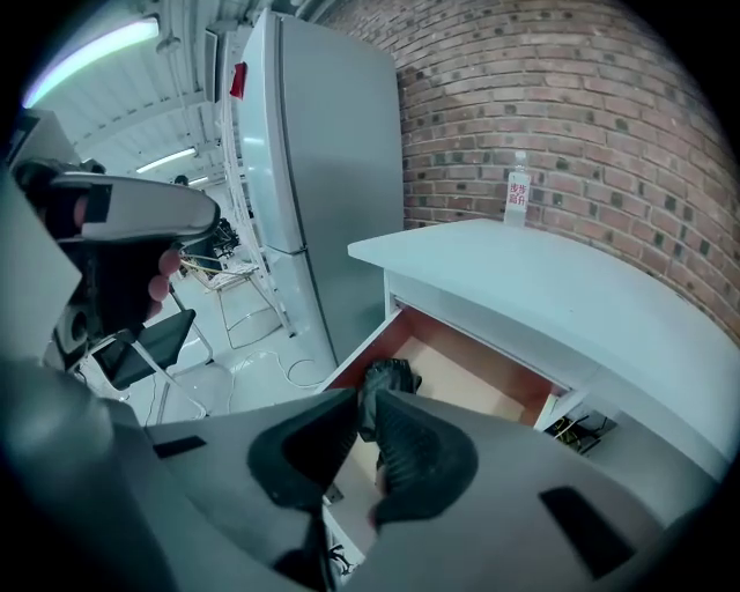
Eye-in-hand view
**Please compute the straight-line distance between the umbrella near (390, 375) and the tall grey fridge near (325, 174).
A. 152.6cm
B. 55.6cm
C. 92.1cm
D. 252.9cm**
B

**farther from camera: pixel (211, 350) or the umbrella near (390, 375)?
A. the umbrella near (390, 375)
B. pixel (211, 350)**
B

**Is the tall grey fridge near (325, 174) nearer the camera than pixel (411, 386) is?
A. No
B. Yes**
A

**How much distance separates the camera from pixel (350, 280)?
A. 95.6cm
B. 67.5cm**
B

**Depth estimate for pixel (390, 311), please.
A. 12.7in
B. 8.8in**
A

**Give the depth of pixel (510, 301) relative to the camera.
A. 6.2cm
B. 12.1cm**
B

